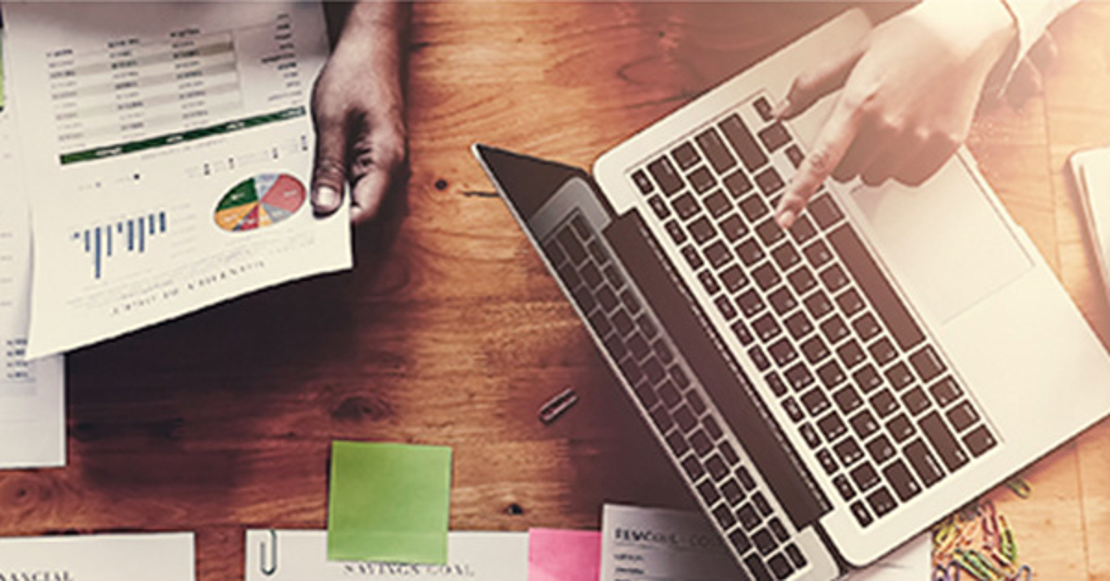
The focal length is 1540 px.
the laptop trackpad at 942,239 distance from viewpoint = 94.1 cm
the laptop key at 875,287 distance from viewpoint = 93.7 cm
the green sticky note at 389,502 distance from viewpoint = 97.1 cm
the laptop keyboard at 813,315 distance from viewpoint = 93.4 cm
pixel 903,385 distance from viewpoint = 92.7 cm
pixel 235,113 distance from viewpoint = 98.3 cm
